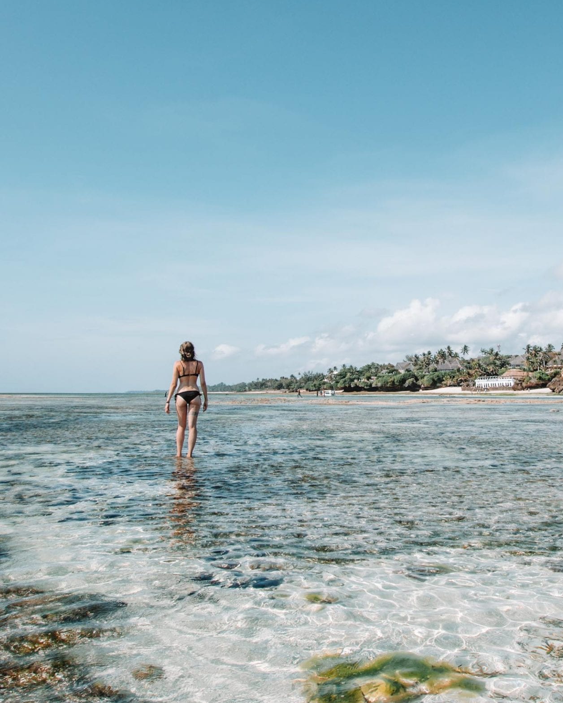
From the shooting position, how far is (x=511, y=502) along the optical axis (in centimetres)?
937

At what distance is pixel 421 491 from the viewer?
10.4 metres

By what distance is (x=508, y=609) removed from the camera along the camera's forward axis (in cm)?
483

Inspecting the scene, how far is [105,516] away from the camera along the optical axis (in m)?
8.54

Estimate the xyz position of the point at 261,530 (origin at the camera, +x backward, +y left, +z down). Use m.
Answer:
(-7.53, 0.27, 2.45)

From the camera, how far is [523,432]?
2516 centimetres

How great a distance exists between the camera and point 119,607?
4.88 metres

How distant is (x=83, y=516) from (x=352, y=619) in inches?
209

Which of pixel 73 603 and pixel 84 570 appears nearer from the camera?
pixel 73 603

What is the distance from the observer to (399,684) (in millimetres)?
3607

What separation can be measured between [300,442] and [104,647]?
1720cm

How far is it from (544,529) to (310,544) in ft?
10.8

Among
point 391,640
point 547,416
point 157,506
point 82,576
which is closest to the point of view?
point 391,640

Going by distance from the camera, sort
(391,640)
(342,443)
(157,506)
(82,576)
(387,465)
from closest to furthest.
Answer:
(391,640) → (82,576) → (157,506) → (387,465) → (342,443)

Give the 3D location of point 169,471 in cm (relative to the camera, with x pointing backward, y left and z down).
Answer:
(-1308, 264, 285)

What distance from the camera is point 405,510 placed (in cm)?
881

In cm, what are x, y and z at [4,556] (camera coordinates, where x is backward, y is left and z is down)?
(-646, 320, 238)

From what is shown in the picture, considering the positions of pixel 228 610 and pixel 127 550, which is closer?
pixel 228 610

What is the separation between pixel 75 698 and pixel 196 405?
11.4 metres

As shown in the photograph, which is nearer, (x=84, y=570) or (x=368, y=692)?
(x=368, y=692)

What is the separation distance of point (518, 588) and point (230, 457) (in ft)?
37.5

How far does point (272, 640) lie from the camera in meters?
4.27

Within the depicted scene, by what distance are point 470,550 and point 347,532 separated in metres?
1.63
